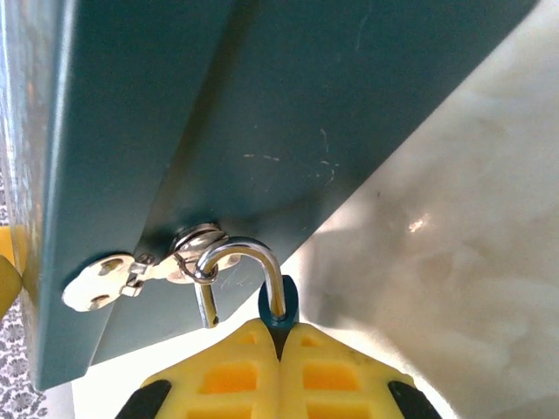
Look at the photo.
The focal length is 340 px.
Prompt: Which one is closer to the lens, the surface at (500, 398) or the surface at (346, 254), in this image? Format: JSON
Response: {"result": "surface at (500, 398)"}

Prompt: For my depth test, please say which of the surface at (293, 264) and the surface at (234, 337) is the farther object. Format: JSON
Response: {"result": "surface at (293, 264)"}

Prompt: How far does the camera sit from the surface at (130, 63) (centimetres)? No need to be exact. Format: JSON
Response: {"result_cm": 4}

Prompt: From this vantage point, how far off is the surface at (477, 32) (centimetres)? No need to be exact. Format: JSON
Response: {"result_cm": 6}

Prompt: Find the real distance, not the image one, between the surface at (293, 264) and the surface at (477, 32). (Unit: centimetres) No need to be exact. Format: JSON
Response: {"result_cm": 8}

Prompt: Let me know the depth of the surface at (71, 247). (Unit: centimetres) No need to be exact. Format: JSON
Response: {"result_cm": 6}

